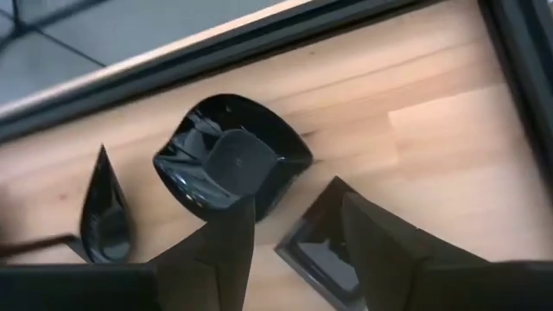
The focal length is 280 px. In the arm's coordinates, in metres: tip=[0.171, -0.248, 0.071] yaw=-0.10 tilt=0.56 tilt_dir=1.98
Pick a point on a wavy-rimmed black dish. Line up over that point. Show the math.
Wavy-rimmed black dish: at (235, 155)
Going straight down, the gripper lands at: (324, 200)
Gap right in the image ≈ -0.062 m
Gap up in the image ≈ 0.031 m
Image right, in the arm's axes = (cos(yaw), sin(yaw)) = (cos(-0.10), sin(-0.10)) = (0.995, -0.100)
Image up, in the arm's axes = (-sin(yaw), cos(yaw)) = (0.100, 0.995)
Move = gap right * image right + gap up * image up = -0.062 * (0.995, -0.100) + 0.031 * (0.100, 0.995) = (-0.059, 0.037) m
Target = tip + move = (0.171, -0.248) + (-0.059, 0.037) = (0.112, -0.211) m
Length of the move = sqrt((-0.059)^2 + 0.037^2) = 0.070 m
Lined up before moving (within 0.02 m)? 0.070 >= 0.02, so no
